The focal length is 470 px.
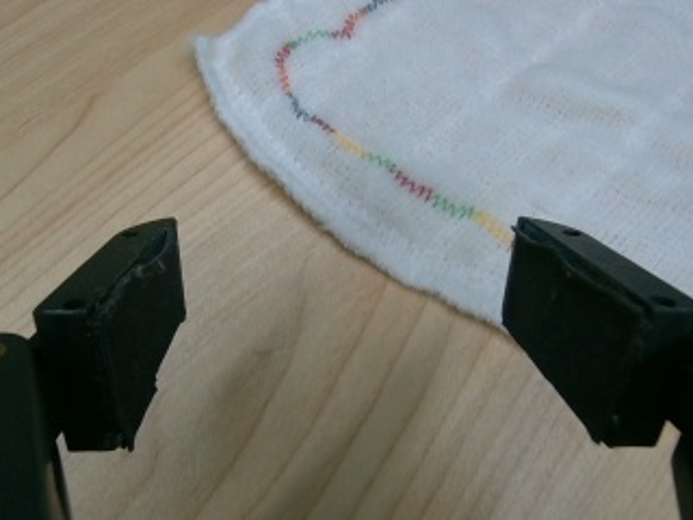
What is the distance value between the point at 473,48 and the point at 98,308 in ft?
0.547

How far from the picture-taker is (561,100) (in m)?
0.172

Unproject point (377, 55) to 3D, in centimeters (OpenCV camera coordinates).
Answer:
(1.1, -7.6, 17.6)

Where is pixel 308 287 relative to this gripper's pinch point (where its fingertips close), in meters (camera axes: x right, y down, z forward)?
(-0.013, 0.006, 0.021)

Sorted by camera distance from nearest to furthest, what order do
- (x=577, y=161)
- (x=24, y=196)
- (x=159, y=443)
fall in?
1. (x=159, y=443)
2. (x=24, y=196)
3. (x=577, y=161)

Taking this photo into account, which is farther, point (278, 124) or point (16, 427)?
point (278, 124)

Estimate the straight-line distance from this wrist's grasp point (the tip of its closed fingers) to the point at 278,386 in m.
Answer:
0.038

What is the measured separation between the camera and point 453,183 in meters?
0.153

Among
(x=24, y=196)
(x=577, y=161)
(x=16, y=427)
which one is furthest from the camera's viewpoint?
(x=577, y=161)

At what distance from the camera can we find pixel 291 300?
5.17 inches

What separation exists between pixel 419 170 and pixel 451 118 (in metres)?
0.026

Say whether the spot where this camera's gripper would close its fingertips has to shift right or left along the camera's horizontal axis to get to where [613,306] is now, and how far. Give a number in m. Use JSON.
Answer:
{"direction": "right", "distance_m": 0.040}

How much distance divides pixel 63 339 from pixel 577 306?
83mm

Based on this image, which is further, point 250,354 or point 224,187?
point 224,187

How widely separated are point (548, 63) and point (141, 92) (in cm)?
14.9

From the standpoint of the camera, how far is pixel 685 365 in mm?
74

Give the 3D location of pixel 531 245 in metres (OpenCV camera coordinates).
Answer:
(0.036, -0.003, 0.094)

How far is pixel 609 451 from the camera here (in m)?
0.121

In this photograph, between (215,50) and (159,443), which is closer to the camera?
(159,443)

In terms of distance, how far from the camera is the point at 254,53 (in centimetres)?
17.2

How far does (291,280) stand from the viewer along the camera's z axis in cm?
13.4

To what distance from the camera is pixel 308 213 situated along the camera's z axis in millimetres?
144

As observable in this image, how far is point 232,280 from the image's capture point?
0.433 ft

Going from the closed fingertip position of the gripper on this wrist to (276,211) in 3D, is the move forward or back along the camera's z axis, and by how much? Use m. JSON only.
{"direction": "forward", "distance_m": 0.031}

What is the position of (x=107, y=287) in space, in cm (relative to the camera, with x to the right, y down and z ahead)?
(-3.7, 0.4, 7.0)
